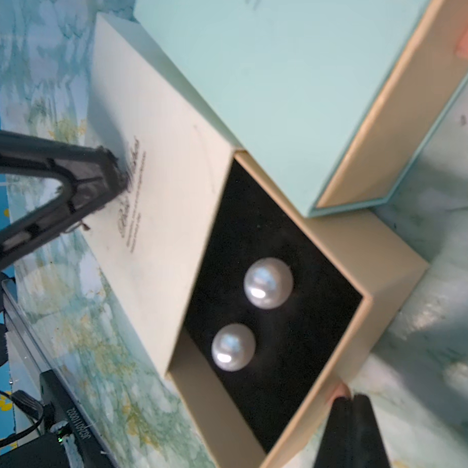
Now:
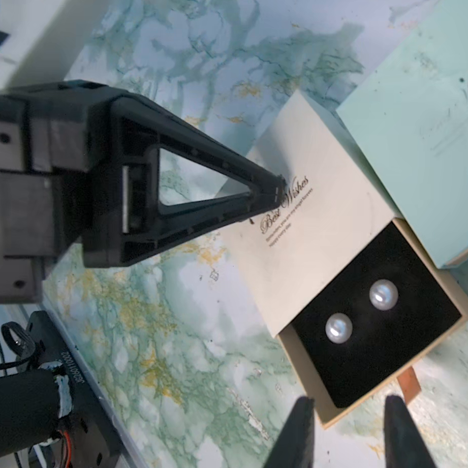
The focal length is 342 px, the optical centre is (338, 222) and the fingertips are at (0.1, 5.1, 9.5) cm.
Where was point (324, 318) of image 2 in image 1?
[211, 337]
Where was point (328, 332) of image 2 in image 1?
[215, 358]
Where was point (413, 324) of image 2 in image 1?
[324, 318]
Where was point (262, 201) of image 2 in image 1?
[84, 194]
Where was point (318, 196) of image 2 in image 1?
[152, 159]
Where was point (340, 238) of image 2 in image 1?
[187, 213]
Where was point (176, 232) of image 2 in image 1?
out of view
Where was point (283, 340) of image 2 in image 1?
[176, 378]
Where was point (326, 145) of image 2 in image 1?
[140, 76]
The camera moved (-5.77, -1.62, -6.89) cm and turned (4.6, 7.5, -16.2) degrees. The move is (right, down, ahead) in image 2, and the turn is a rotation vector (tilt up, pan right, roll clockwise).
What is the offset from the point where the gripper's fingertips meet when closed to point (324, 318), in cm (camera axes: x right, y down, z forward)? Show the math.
Same point in image 1: (211, 337)
Lens distortion: small
Corrected for the turn = (211, 337) rotated by (-4.6, -7.5, 16.2) degrees = (119, 326)
Parallax in x = 119 - 324 = -205 px
Pixels from centre = 119 - 338 = -219 px
Depth = (focal length * move right - pixels from centre * move ahead) / parallax = (342 * (-5.77) - (-219) * (-6.89)) / (-205) = (-1973.34 - 1508.91) / (-205) = -3482.25 / (-205) = 17.0 cm
Right of the camera ~ -0.7 cm
Down from the camera ~ 4.5 cm
Offset = (right, down, depth) - fingertips = (-0.7, 4.5, 17.0) - (0.1, 5.1, 9.5) = (-0.8, -0.6, 7.5) cm
Would closing now pinch that exact spot? no
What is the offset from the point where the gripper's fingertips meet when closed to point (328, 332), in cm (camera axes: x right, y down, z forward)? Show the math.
Same point in image 1: (215, 358)
Lens distortion: small
Corrected for the turn = (215, 358) rotated by (-4.6, -7.5, 16.2) degrees = (115, 350)
Parallax in x = 115 - 328 = -213 px
Pixels from centre = 115 - 338 = -223 px
Depth = (focal length * move right - pixels from centre * move ahead) / parallax = (342 * (-5.77) - (-223) * (-6.89)) / (-213) = (-1973.34 - 1536.47) / (-213) = -3509.81 / (-213) = 16.5 cm
Right of the camera ~ -0.5 cm
Down from the camera ~ 4.9 cm
Offset = (right, down, depth) - fingertips = (-0.5, 4.9, 16.5) - (0.1, 5.1, 9.5) = (-0.6, -0.2, 7.0) cm
Would closing now pinch that exact spot? no
